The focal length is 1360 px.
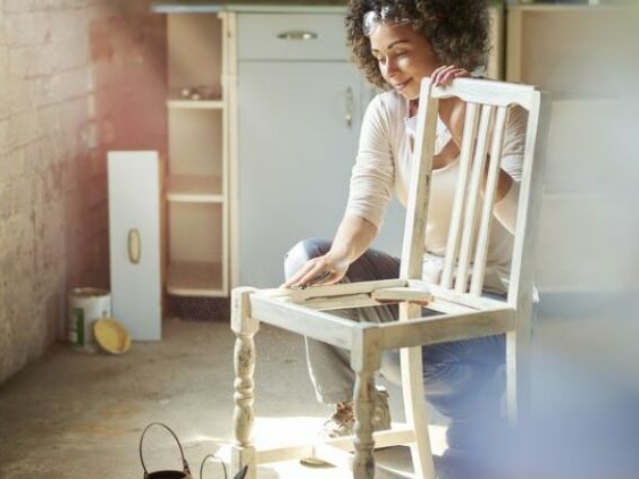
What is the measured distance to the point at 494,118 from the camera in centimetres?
248

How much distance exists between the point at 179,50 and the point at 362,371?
9.33 ft

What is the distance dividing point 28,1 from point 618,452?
205 centimetres

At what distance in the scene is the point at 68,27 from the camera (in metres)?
4.18

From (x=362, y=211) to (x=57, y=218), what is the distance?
158 centimetres

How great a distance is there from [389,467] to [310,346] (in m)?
0.32

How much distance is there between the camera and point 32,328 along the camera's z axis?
391cm

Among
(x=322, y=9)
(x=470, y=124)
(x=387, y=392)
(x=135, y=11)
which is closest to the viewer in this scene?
(x=470, y=124)

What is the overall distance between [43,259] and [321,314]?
6.11 feet

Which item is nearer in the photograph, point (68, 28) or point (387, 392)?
point (387, 392)

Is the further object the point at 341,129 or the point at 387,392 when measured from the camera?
the point at 341,129

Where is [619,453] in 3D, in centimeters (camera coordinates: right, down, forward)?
(67, 48, 301)

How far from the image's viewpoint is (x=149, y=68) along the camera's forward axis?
16.4 feet

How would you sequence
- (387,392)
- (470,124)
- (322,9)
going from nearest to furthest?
(470,124) < (387,392) < (322,9)

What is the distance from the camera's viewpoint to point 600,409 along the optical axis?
11.0 feet

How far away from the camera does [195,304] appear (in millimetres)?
4487

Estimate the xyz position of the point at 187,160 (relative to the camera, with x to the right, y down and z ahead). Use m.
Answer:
(-0.47, -0.28, 4.84)

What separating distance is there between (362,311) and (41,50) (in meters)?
1.59

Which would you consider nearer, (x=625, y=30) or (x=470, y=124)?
(x=470, y=124)

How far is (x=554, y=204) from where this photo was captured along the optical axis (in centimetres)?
451

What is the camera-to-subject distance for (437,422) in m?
3.33

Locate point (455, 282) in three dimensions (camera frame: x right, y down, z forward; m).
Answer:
(0.27, 0.08, 2.66)

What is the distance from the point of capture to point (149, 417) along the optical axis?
3382 mm
